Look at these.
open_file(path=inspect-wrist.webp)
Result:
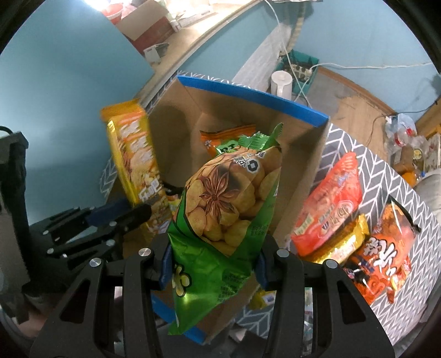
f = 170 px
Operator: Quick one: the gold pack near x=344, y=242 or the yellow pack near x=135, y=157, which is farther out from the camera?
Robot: the gold pack
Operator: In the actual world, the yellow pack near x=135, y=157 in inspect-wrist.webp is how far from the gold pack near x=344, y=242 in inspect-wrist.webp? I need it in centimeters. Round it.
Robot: 27 cm
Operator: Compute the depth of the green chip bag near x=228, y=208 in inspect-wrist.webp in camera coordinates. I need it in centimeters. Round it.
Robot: 7 cm
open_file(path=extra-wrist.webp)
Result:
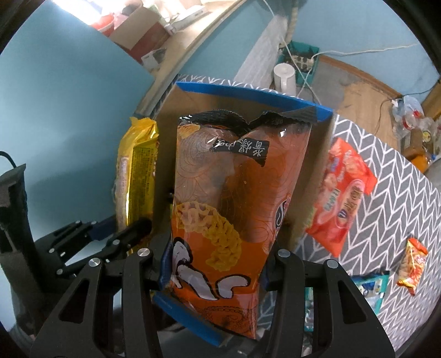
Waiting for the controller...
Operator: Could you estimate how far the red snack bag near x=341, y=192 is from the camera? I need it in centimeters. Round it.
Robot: 18 cm
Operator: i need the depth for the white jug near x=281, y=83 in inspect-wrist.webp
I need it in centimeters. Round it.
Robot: 77 cm
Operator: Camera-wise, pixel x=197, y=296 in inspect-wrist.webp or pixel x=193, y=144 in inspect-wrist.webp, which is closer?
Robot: pixel x=197, y=296 in inspect-wrist.webp
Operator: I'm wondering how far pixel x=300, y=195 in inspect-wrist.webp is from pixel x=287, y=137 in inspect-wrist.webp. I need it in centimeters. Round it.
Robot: 10 cm
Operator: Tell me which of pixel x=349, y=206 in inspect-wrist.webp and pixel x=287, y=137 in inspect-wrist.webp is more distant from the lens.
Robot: pixel x=287, y=137 in inspect-wrist.webp
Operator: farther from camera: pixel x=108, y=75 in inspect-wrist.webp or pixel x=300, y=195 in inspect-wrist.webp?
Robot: pixel x=108, y=75 in inspect-wrist.webp
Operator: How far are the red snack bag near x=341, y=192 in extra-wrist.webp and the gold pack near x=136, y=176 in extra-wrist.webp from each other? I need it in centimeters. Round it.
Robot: 25 cm
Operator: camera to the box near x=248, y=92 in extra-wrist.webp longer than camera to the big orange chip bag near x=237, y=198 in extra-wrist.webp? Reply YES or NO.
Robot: YES
